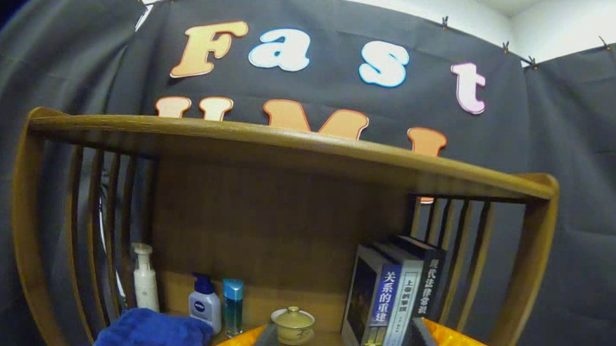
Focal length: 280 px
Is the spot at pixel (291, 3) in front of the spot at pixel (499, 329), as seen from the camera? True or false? False
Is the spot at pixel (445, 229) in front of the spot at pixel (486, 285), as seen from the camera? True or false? True
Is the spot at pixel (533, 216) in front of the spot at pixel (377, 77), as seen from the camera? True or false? True
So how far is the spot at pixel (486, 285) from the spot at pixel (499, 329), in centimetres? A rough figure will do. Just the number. 92
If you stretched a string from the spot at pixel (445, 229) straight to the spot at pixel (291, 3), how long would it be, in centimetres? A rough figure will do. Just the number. 128
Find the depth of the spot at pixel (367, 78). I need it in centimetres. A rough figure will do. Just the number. 104
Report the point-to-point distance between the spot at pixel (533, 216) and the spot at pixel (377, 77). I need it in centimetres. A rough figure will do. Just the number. 97
